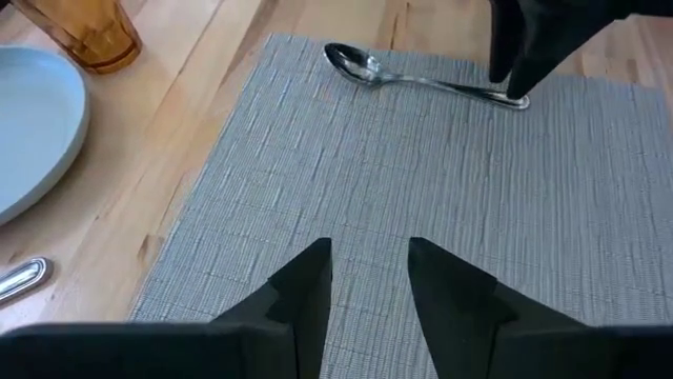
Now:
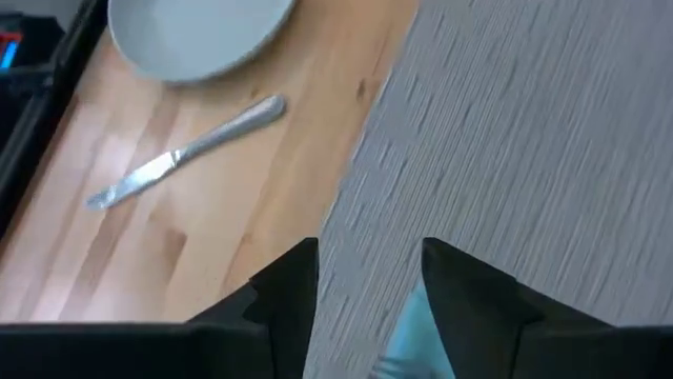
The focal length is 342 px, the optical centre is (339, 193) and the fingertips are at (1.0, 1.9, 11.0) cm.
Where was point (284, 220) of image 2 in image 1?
out of view
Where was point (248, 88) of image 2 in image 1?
[10, 250]
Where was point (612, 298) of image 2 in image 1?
out of view
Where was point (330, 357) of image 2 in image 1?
out of view
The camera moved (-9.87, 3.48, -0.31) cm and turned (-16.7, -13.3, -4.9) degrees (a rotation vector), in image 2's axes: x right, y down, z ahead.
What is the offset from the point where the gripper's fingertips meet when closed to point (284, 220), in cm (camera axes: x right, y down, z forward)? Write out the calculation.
Same point in image 1: out of view, so can't triangulate
Depth ≈ 27.0 cm
Right of the camera = (x - centre x) × depth / focal length = (284 - 339) × 27.0 / 342 = -4.3 cm
Down from the camera = (y - centre y) × depth / focal length = (220 - 193) × 27.0 / 342 = 2.1 cm
From the fingertips = (right, down, depth) - fingertips = (-4.3, 2.1, 27.0) - (1.0, 1.9, 11.0) = (-5.3, 0.2, 16.0) cm
Would the fingertips close on that exact spot? no
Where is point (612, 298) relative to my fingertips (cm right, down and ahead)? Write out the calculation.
Same point in image 1: out of view, so can't triangulate
Depth ≈ 20.9 cm
Right of the camera ≈ 17.0 cm
Down from the camera ≈ 6.5 cm
From the fingertips = (right, down, depth) - fingertips = (17.0, 6.5, 20.9) - (1.0, 1.9, 11.0) = (16.0, 4.6, 9.9) cm
Would the fingertips close on that exact spot? no
